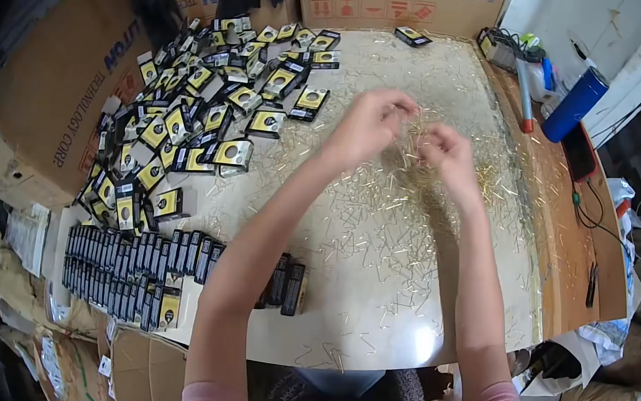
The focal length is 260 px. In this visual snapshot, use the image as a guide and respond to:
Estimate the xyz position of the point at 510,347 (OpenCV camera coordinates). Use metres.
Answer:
(0.303, 0.247, 0.290)

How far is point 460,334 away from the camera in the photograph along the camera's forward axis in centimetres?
28.2

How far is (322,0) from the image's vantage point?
1.849 ft

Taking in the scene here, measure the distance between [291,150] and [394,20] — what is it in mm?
517

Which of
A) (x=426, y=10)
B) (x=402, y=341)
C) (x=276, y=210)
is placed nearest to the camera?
(x=276, y=210)

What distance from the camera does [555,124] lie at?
1.297 ft

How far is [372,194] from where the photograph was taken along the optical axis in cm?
42.7

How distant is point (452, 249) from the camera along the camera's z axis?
37.3 cm

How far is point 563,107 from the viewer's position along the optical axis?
1.161 feet

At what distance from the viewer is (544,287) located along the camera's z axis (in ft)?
1.03

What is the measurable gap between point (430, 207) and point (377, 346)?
241 mm

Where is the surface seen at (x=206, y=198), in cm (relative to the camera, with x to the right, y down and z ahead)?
(-21.9, -0.5, 46.4)

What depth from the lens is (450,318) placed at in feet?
1.10

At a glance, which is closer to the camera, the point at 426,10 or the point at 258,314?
the point at 258,314

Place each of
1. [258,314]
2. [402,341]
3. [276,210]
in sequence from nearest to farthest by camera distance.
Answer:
[276,210]
[402,341]
[258,314]

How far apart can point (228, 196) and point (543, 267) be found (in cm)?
59.7

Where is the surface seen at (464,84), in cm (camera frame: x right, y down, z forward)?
(33.8, -28.5, 50.9)

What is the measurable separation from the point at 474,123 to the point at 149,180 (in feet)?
2.27

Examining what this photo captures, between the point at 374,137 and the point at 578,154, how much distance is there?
2.368ft

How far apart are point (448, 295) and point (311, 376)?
0.834 feet

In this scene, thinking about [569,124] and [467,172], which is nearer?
[467,172]

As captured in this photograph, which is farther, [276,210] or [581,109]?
[581,109]

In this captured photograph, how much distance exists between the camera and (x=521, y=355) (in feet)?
1.35
